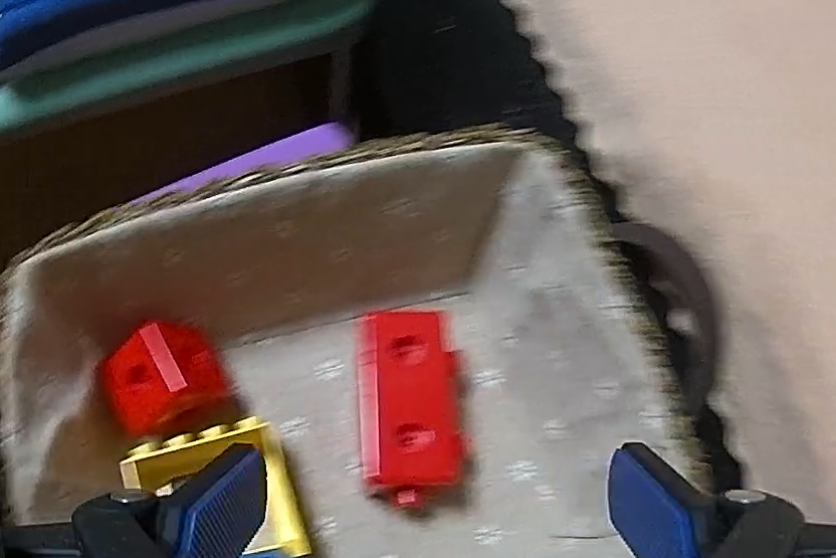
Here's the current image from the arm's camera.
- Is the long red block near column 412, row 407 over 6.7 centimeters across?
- Nope.
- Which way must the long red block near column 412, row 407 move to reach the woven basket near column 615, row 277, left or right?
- Right.
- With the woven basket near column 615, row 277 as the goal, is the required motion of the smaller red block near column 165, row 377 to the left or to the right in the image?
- Right.
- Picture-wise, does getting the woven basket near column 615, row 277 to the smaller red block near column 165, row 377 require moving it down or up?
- Down.
